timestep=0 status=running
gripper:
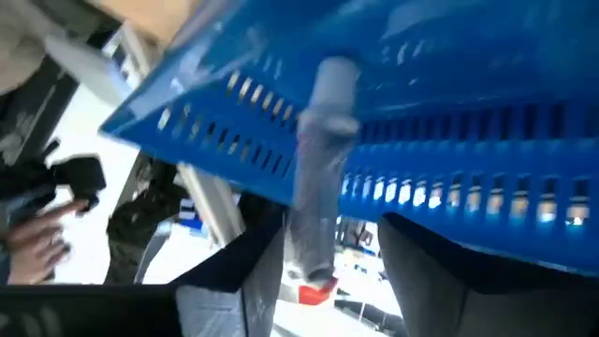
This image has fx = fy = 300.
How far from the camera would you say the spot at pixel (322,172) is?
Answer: Approximately 10.5 centimetres.
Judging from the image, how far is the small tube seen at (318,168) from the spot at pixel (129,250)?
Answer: Approximately 33.2 centimetres.
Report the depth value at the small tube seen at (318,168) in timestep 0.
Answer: Approximately 10.5 centimetres.
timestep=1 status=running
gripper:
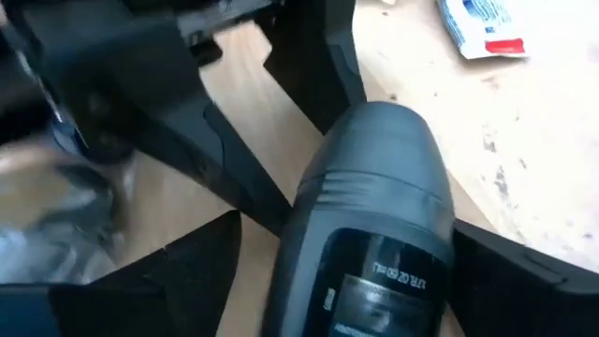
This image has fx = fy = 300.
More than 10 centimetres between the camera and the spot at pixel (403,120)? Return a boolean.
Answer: False
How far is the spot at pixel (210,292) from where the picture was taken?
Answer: Approximately 8.0 centimetres.
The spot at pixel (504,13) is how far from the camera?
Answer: Approximately 15.2 centimetres.
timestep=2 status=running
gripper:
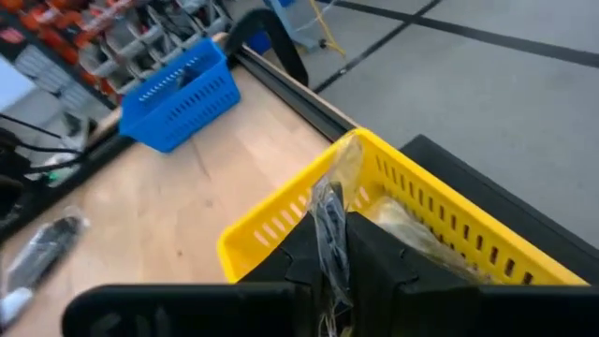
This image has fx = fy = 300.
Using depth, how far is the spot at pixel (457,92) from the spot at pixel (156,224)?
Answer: Approximately 138.9 centimetres.
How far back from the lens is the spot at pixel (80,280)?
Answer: Approximately 30.9 centimetres.
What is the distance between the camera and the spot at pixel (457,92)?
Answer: Approximately 134.1 centimetres.
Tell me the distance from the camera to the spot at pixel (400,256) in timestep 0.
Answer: Approximately 8.8 centimetres.
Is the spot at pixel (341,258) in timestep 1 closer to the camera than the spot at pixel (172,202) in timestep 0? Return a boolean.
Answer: True
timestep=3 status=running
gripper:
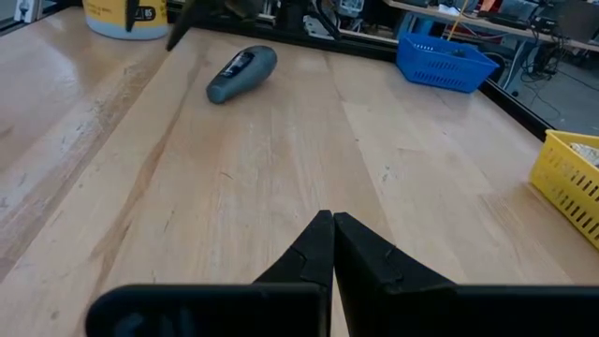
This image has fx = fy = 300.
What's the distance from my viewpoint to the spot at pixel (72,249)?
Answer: Approximately 17.6 centimetres.
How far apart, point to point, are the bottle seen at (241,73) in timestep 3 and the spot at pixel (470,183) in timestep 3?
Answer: Approximately 27.9 centimetres.
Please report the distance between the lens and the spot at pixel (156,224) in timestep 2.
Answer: Approximately 31.1 centimetres.
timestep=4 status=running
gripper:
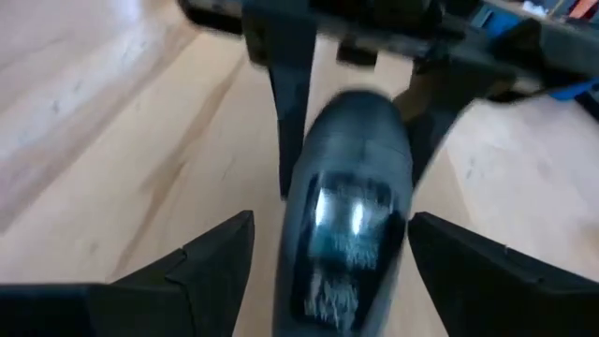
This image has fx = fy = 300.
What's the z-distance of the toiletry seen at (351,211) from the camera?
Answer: Approximately 10.3 centimetres.
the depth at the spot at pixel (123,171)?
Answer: Approximately 15.3 centimetres.
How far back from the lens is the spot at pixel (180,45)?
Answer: Approximately 25.1 centimetres.
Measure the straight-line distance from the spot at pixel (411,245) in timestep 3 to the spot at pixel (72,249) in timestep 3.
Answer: Approximately 22.5 centimetres.
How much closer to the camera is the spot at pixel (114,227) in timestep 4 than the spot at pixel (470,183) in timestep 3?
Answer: 18.9 centimetres.
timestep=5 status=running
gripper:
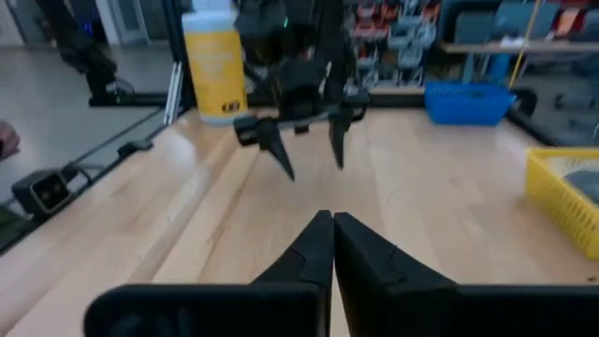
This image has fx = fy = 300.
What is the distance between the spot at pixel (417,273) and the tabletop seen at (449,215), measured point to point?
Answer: Approximately 35.3 centimetres.
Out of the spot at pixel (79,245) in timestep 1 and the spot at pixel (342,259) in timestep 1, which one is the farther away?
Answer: The spot at pixel (79,245) in timestep 1.
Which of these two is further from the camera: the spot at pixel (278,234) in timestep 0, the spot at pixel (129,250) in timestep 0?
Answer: The spot at pixel (129,250) in timestep 0.
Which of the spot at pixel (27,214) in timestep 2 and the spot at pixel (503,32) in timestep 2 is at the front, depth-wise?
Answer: The spot at pixel (27,214) in timestep 2.
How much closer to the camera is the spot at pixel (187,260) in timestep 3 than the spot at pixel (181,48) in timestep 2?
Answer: 163.0 centimetres.
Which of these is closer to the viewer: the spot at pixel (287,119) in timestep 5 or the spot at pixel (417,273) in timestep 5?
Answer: The spot at pixel (417,273) in timestep 5.
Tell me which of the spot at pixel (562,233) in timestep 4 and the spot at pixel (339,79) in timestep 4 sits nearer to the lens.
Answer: The spot at pixel (562,233) in timestep 4.
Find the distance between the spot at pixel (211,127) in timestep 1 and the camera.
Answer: Approximately 7.8 centimetres.
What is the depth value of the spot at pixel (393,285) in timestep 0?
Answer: Approximately 9.4 centimetres.
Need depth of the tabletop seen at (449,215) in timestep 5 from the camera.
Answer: Approximately 37.5 centimetres.
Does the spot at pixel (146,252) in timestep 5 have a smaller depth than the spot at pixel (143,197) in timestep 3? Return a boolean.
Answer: False
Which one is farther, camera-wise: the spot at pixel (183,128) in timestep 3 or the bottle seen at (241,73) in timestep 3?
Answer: The bottle seen at (241,73) in timestep 3.
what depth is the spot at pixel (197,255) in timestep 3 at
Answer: Approximately 19.1 centimetres.
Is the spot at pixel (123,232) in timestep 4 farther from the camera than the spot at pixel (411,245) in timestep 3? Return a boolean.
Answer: False
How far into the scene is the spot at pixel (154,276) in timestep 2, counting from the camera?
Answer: Approximately 26.5 centimetres.
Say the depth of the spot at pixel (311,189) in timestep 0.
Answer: Approximately 10.5 centimetres.
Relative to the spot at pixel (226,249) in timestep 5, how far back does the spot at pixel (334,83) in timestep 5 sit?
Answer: Approximately 9.1 centimetres.
